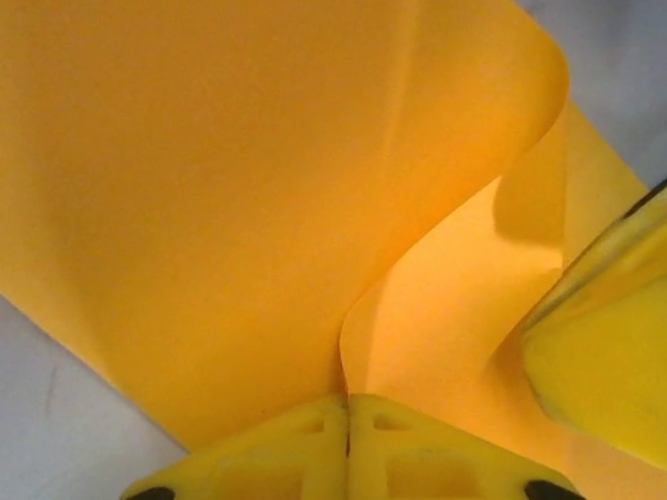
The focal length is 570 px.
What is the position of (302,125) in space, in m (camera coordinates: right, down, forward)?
(-0.005, -0.021, 0.094)

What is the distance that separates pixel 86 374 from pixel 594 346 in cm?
7.2

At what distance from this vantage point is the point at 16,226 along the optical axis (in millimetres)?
77

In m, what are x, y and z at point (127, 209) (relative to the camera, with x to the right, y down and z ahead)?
(-0.030, -0.006, 0.083)

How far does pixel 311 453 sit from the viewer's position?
7.3cm

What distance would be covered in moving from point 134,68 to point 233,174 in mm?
22

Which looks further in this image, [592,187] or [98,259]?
[592,187]

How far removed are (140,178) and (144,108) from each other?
1.1cm

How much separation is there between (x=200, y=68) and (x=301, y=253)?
1.32 inches

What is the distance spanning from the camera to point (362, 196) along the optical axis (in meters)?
0.10

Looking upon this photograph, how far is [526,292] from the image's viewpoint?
112 millimetres

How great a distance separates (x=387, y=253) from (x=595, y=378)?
3.8 cm

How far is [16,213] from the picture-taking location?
7.7 centimetres

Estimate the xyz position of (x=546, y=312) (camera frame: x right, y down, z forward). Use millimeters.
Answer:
(36, 11, 96)

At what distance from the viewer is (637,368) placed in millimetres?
76

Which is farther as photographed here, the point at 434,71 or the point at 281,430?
the point at 434,71

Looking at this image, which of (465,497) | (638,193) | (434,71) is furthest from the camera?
(638,193)

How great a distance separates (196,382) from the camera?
8.8 centimetres

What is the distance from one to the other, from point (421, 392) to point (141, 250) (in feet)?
0.18

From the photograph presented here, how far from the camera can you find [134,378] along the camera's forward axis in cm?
8.4

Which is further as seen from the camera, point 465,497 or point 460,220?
point 460,220

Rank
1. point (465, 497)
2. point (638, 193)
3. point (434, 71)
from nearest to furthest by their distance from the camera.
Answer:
point (465, 497)
point (434, 71)
point (638, 193)

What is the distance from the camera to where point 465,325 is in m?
0.11
